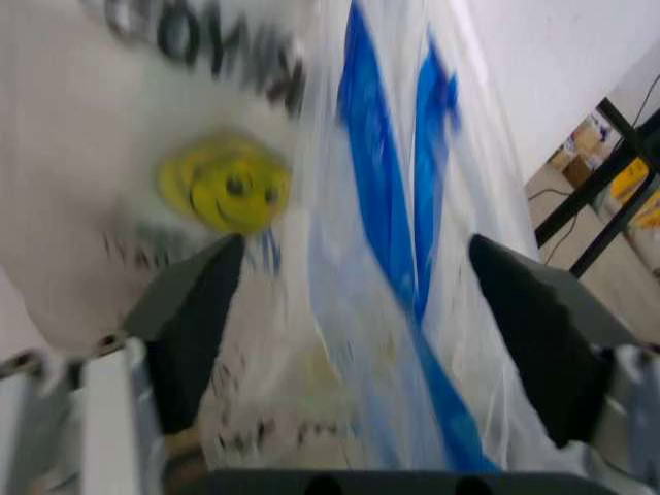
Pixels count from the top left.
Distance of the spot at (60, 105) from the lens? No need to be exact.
About 22 centimeters.
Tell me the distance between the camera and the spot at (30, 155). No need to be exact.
About 24 centimeters.
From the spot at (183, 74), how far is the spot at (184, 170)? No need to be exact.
About 6 centimeters.
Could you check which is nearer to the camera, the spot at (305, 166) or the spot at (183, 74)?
The spot at (183, 74).
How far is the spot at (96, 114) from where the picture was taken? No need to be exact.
About 23 centimeters.
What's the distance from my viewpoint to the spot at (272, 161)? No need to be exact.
About 30 centimeters.
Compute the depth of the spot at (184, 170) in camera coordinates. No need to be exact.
About 27 centimeters.
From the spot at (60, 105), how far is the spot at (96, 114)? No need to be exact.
About 2 centimeters.
